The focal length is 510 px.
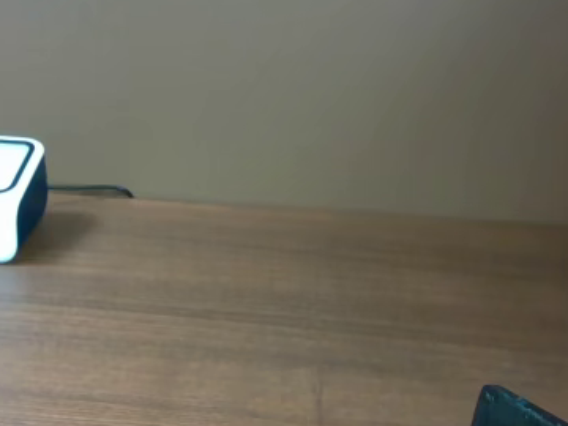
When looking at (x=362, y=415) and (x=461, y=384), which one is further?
(x=461, y=384)

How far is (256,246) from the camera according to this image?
54.7 cm

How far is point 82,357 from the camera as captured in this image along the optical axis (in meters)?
0.36

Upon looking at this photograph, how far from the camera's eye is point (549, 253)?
0.61 meters

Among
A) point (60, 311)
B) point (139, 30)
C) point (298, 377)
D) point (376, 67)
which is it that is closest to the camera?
point (298, 377)

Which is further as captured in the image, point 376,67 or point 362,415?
point 376,67

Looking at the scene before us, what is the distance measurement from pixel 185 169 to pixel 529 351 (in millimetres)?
408

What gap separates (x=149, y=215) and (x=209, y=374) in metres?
0.28

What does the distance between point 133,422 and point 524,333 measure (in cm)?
33.1

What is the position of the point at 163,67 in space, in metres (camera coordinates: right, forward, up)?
(-0.138, 0.572, 0.166)

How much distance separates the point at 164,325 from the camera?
0.40 metres

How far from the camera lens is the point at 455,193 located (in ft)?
2.19

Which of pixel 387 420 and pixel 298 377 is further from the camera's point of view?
pixel 298 377

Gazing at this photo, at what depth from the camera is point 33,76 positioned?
0.56m

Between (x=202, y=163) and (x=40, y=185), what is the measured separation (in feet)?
0.65

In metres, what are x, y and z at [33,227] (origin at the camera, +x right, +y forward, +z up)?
(-0.272, 0.528, -0.016)

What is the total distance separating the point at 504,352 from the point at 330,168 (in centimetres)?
29.5

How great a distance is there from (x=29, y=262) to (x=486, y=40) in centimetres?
53.6

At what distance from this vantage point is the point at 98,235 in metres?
0.53

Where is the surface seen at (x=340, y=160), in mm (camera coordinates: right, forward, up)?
(66, 637, 64)

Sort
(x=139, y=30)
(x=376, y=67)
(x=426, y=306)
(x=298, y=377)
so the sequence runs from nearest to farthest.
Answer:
(x=298, y=377), (x=426, y=306), (x=139, y=30), (x=376, y=67)

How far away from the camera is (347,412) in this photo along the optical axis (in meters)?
0.34

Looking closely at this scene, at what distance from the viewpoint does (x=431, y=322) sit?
1.494 feet
